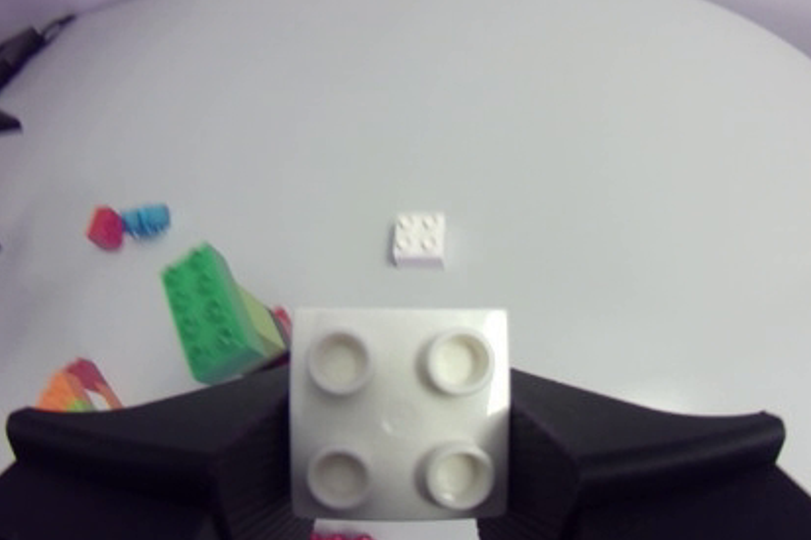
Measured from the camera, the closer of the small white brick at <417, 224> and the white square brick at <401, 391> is the white square brick.
